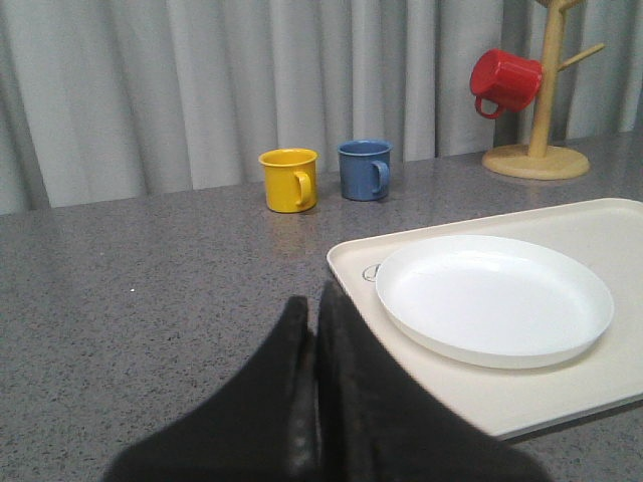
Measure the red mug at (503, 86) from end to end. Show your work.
True span ≈ 8.8 cm
Edges: (494, 117), (513, 55)
Span in the image = √((513 - 494)² + (117 - 55)²) = 65 px
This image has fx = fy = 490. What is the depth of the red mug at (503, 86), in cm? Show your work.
Distance = focal length · true span / span in the image = 490 · 8.8 / 65 = 66.3 cm
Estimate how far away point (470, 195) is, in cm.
66.5
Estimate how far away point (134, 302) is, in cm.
45.5
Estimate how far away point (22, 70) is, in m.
0.63
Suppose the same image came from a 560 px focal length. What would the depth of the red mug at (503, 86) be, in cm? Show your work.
Distance = focal length · true span / span in the image = 560 · 8.8 / 65 = 75.8 cm
